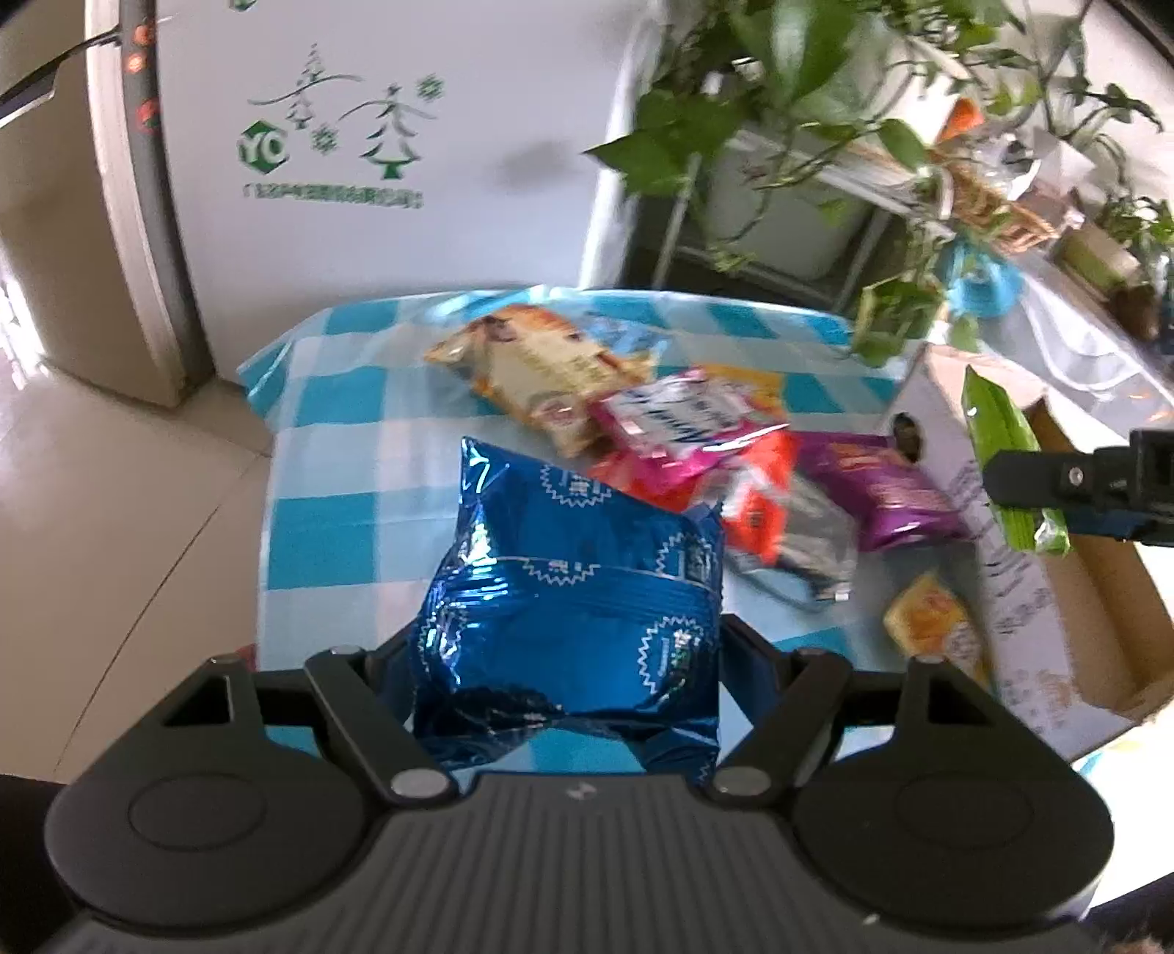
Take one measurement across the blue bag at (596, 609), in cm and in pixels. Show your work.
True size ≈ 6.6 cm
Endpoints: (422, 604), (719, 613)
Size in pixels = √((719 - 422)² + (613 - 604)²) = 297 px
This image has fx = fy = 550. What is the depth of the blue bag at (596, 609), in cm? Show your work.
Depth = focal length · true size / size in pixels = 550 · 6.6 / 297 = 12.2 cm
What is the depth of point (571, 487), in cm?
12.6
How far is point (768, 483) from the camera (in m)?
0.256
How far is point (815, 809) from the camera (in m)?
0.051
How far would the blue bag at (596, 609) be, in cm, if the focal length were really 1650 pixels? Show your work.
Depth = focal length · true size / size in pixels = 1650 · 6.6 / 297 = 36.7 cm
